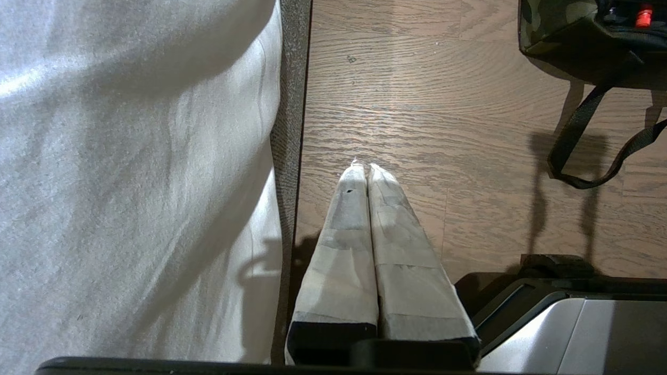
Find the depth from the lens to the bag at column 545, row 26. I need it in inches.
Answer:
21.1 in
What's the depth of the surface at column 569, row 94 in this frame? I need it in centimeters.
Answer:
60.4 cm
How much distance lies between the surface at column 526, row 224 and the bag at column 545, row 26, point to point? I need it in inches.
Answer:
12.7 in
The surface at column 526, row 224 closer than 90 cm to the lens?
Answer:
Yes
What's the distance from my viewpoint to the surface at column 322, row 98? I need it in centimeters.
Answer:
61.2 cm
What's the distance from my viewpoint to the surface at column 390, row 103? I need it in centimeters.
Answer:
61.1 cm
